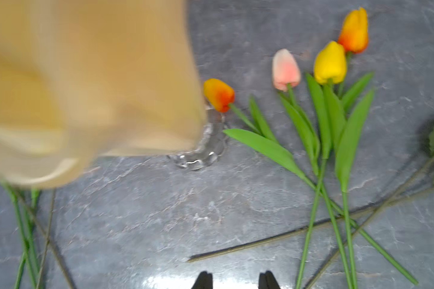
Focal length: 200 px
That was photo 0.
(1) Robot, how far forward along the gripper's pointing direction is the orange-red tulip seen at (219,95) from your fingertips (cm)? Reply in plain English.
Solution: Roughly 20.2 cm.
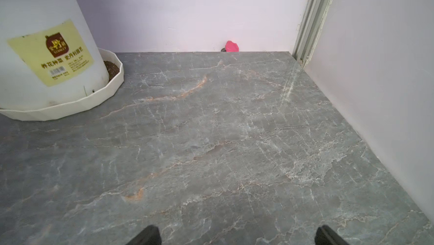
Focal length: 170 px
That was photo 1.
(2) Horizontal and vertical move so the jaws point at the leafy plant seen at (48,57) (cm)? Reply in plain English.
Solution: Shift it 21.1 cm left and 8.4 cm up.
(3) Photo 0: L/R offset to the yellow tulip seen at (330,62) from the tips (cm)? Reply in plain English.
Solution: 11.1 cm right, more or less.
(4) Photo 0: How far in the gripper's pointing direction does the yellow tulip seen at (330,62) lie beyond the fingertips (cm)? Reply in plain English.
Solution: 20.2 cm ahead.
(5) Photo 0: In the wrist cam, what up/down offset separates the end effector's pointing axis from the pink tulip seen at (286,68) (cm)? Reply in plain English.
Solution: Target offset 8.0 cm up.
